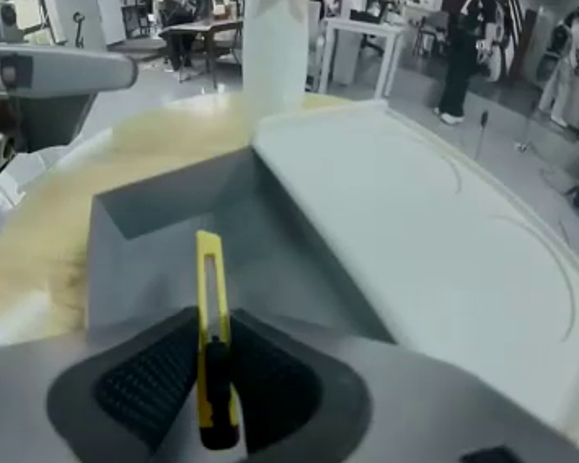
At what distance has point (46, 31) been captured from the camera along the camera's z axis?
227.7cm

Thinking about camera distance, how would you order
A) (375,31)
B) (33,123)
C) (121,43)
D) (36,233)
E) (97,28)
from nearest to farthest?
(33,123) → (36,233) → (375,31) → (97,28) → (121,43)

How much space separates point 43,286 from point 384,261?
255mm

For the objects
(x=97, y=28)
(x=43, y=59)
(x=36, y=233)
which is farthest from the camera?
(x=97, y=28)

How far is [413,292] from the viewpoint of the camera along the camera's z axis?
0.115 meters

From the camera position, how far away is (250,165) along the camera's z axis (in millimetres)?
188

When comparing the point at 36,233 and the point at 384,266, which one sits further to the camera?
the point at 36,233

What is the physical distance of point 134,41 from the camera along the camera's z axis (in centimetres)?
364.6

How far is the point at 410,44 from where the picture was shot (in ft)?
11.517

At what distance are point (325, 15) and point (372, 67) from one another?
1.015m

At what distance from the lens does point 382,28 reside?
1578 millimetres

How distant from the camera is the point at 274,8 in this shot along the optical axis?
17.2cm

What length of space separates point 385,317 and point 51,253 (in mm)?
267

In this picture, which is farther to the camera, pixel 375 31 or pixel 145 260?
pixel 375 31

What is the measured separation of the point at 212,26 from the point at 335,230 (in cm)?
272.0

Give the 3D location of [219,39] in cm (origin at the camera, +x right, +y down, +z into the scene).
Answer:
(-74.5, -234.5, 235.2)

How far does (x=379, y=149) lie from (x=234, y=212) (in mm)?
126

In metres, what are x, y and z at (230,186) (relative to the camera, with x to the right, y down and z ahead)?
(-0.047, -0.036, 0.194)

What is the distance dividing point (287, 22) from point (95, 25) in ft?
20.293

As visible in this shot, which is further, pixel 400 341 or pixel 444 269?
pixel 444 269

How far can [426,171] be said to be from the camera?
171mm

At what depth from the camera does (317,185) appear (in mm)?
151

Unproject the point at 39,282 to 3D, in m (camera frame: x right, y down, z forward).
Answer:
(-0.210, 0.057, 0.145)
